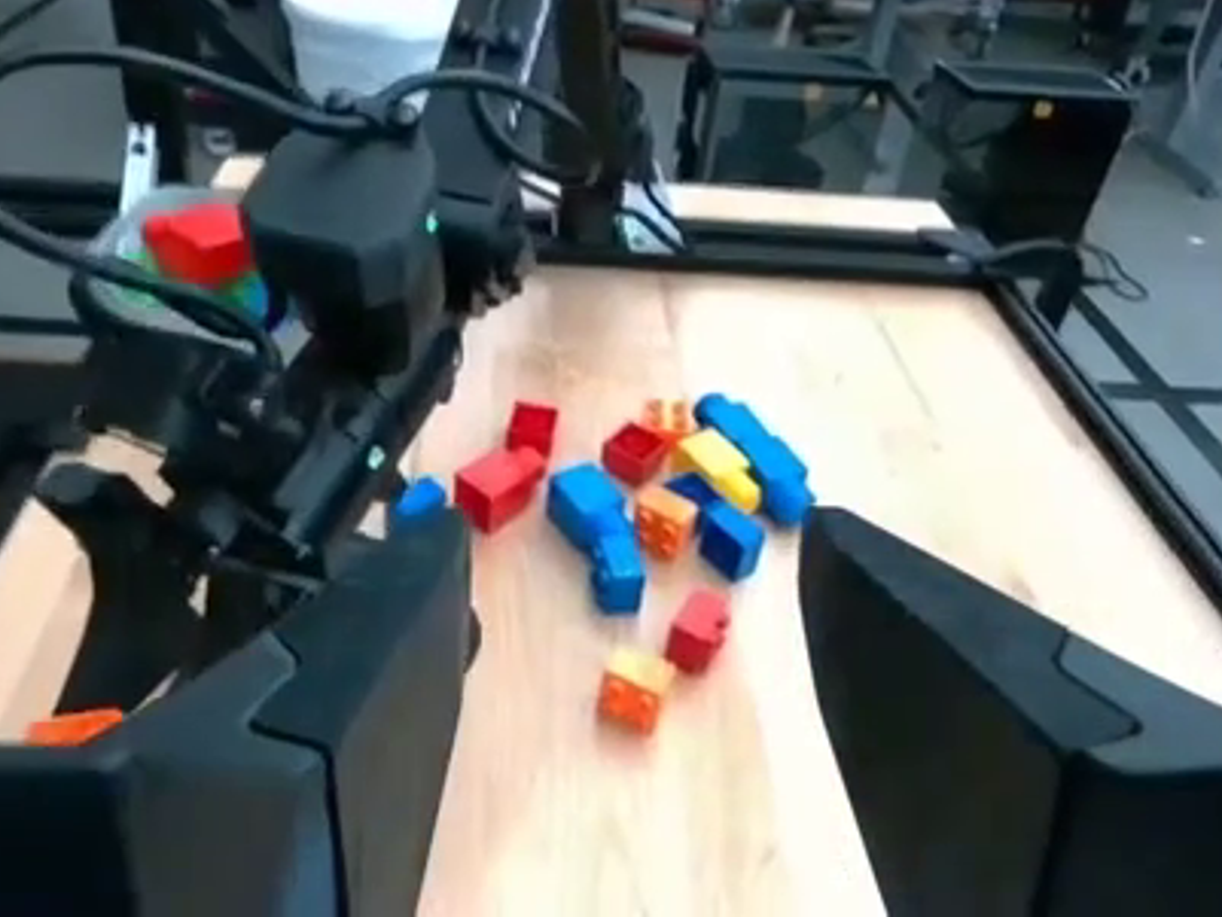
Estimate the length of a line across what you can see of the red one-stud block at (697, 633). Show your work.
True span ≈ 4.5 cm
Edges: (679, 669), (718, 593)
Span in pixels = √((718 − 679)² + (669 − 593)²) = 85 px
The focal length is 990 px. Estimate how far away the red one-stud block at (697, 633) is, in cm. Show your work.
Depth = focal length × true span ÷ span in pixels = 990 × 4.5 ÷ 85 = 52.4 cm
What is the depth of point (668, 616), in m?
0.558
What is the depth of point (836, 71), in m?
2.425
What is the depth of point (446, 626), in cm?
9.0
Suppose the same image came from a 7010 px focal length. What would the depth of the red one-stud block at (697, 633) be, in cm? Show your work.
Depth = focal length × true span ÷ span in pixels = 7010 × 4.5 ÷ 85 = 371.1 cm
